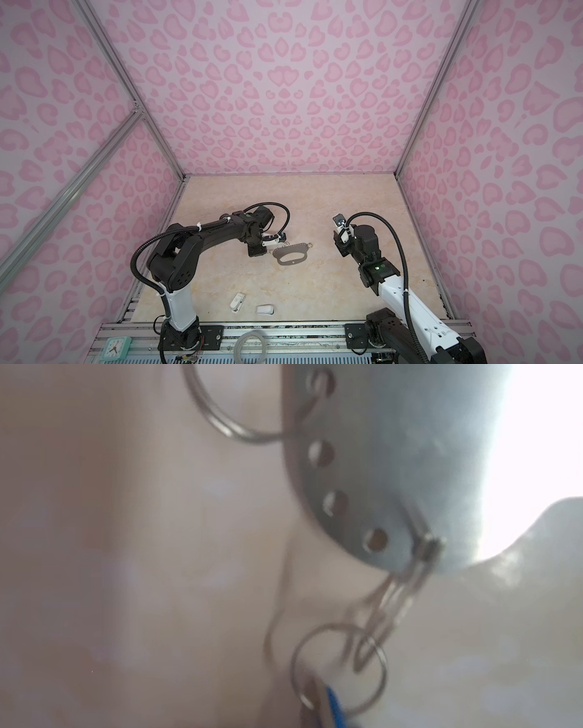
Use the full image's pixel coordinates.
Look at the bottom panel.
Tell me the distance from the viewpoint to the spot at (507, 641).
8.6 cm
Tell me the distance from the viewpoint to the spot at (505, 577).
8.0 cm
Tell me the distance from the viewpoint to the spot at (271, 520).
7.8 cm
